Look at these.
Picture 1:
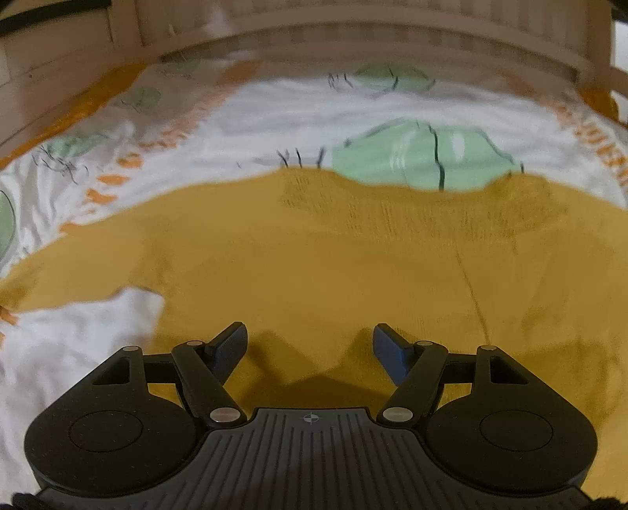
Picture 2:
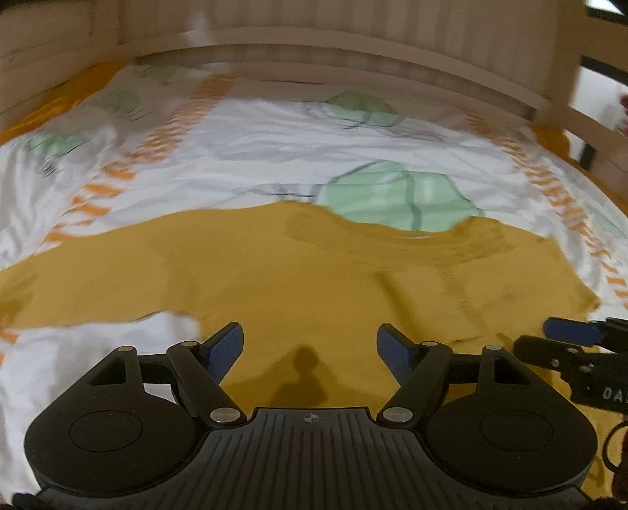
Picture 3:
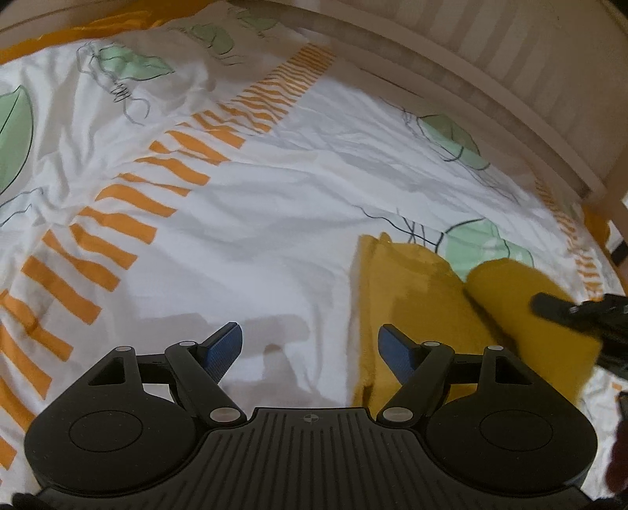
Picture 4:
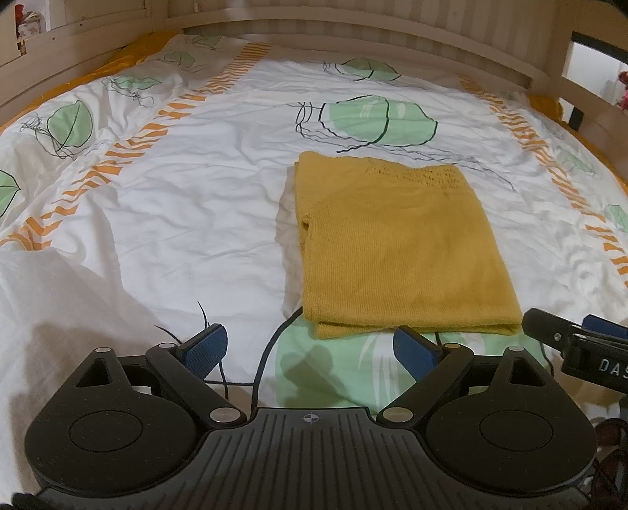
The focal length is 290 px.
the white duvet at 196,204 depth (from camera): 29.1 centimeters
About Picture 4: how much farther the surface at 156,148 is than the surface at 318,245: 16.9 centimeters
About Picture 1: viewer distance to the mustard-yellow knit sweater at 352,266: 18.5 centimeters
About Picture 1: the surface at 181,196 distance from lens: 26.7 centimeters
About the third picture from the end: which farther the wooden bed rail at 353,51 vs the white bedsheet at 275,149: the wooden bed rail
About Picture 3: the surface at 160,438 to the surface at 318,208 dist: 26.3 centimeters
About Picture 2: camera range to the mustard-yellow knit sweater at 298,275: 24.9 centimeters
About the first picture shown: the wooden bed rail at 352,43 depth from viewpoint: 76.3 centimeters
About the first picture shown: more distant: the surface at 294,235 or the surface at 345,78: the surface at 345,78
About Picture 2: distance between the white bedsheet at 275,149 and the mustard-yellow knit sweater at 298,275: 29.0 centimeters
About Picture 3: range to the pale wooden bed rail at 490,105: 79.3 centimeters
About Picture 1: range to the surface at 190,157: 34.7 centimeters
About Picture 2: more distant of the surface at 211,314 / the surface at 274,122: the surface at 274,122
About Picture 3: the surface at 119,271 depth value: 17.9 centimeters
